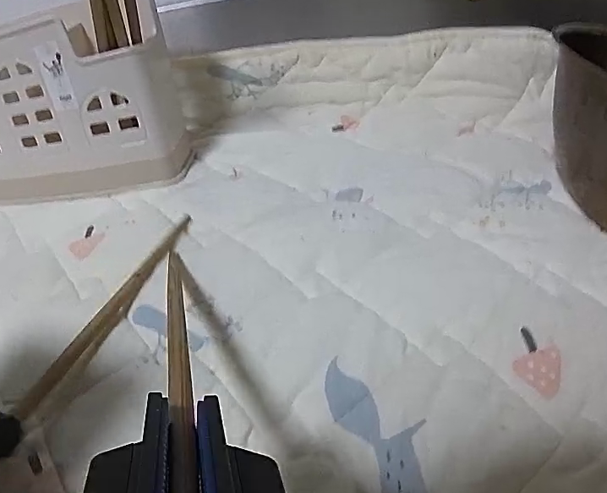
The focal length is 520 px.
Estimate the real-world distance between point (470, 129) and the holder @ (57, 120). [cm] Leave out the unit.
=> 31.6
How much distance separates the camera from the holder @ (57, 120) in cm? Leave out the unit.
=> 33.7
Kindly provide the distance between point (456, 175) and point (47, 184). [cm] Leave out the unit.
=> 30.3
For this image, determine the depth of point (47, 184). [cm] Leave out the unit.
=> 37.0
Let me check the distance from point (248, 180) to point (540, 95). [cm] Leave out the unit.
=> 27.1
